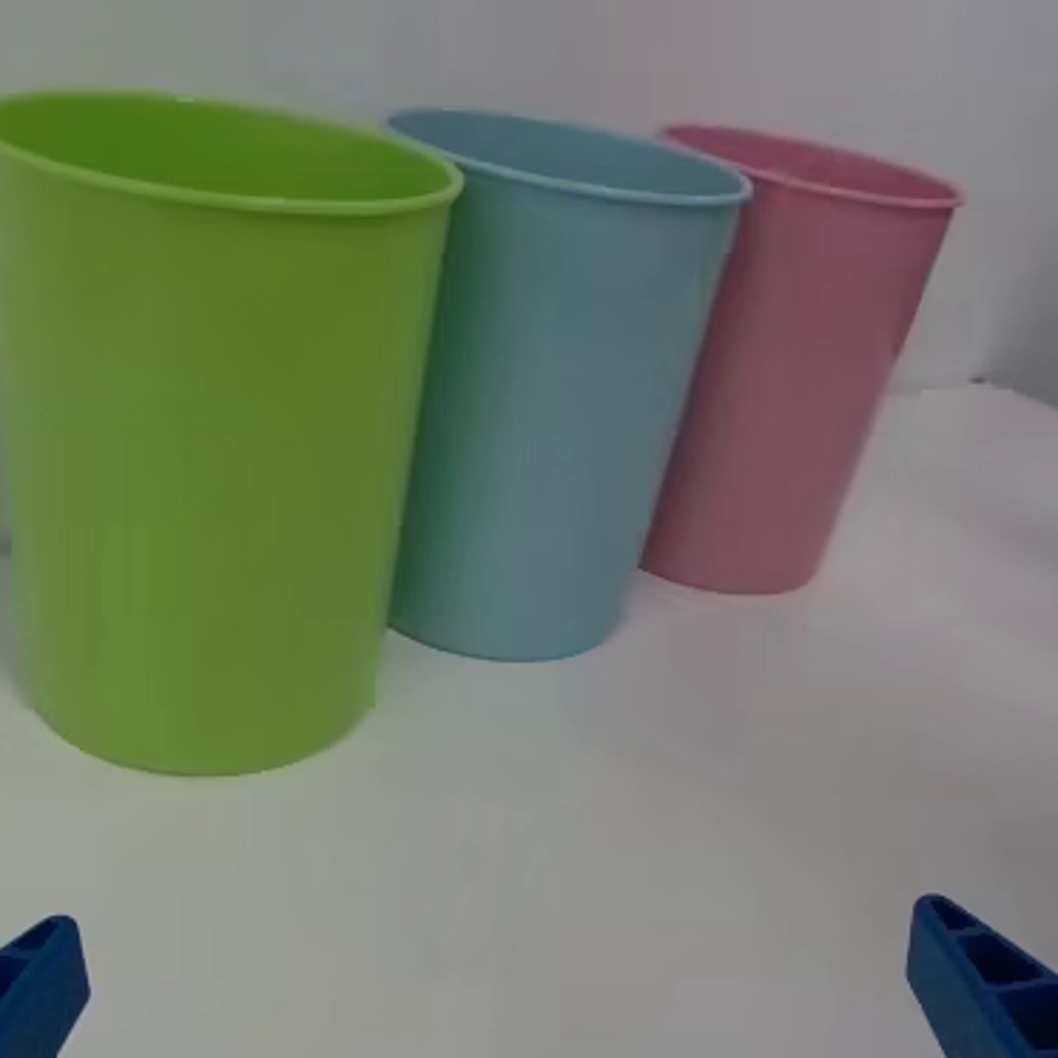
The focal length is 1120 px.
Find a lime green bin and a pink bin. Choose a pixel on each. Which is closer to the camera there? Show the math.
Lime green bin: at (211, 385), depth ≈ 34.0 cm
Pink bin: at (817, 297), depth ≈ 55.7 cm
Compare the depths: 34.0 < 55.7
Closer to the camera: lime green bin
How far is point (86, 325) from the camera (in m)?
0.329
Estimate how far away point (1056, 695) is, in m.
0.610
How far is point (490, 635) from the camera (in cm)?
53.0
